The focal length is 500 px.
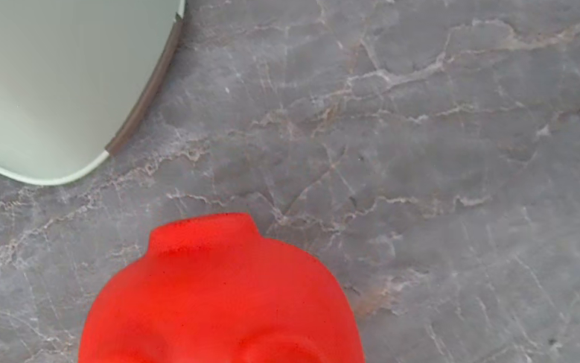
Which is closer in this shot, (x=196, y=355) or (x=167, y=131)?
(x=196, y=355)

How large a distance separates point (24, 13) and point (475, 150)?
7.78 inches

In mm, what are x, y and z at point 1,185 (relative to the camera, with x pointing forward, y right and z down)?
(252, -156, 1)

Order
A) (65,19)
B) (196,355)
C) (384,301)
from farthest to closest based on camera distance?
(384,301)
(65,19)
(196,355)

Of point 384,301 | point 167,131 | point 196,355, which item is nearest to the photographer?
point 196,355

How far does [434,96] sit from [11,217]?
8.68 inches

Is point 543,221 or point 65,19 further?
point 543,221

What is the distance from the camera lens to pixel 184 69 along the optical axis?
268mm

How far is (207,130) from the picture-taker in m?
0.259

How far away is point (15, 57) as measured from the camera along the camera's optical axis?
0.524ft

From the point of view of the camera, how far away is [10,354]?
0.229 metres

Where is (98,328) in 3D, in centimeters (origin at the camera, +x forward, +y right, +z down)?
(14.5, -6.0, 4.3)

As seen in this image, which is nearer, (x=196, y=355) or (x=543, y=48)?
(x=196, y=355)

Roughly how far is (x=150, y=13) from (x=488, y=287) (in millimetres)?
187

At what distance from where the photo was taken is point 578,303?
0.237 meters

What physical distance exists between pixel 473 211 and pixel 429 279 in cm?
3.5

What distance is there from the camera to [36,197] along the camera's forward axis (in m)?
0.251

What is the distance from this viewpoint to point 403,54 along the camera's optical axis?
0.268 metres

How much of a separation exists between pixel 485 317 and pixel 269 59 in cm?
15.4

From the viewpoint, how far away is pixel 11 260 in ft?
0.792

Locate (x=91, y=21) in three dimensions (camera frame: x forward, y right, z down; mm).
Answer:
(186, -74, -53)

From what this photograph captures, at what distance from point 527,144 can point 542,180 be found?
1.7 centimetres

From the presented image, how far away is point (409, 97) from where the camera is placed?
0.263 metres
